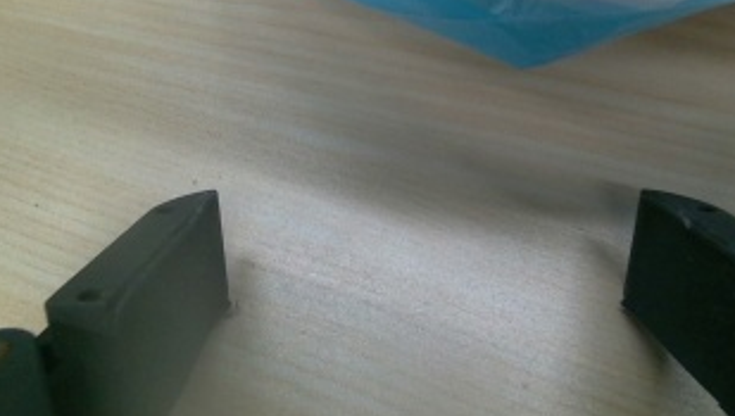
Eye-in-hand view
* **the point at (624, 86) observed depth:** 13.0 cm
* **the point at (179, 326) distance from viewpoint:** 8.0 cm
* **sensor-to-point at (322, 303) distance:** 11.7 cm
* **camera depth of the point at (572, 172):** 12.4 cm
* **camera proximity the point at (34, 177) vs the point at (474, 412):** the point at (474, 412)
